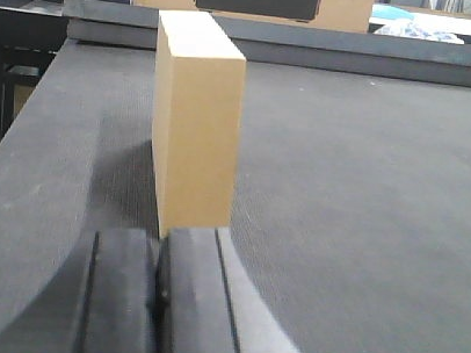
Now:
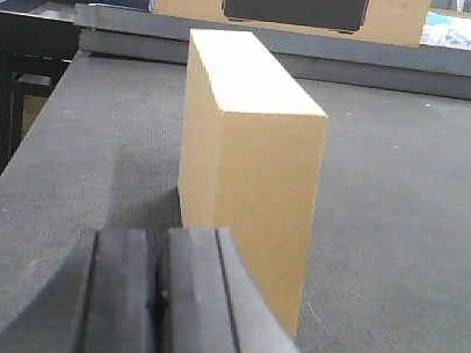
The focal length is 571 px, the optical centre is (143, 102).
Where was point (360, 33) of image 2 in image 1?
[315, 22]
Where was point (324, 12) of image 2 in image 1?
[282, 2]
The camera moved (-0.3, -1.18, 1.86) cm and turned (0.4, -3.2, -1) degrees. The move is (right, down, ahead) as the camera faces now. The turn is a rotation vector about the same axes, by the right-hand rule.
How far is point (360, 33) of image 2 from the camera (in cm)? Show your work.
Match in image 1: (315, 22)
Lens distortion: small
Corrected for the turn = (315, 22) rotated by (-0.4, 3.2, 1) degrees = (352, 28)
Parallax in x = 352 - 360 = -8 px, too small to triangulate
Depth ≈ 99.9 cm
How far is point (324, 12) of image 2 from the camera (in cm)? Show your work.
Match in image 1: (282, 2)
Lens distortion: small
Corrected for the turn = (282, 2) rotated by (-0.4, 3.2, 1) degrees = (318, 7)
Parallax in x = 318 - 324 = -6 px, too small to triangulate
Depth ≈ 98.6 cm
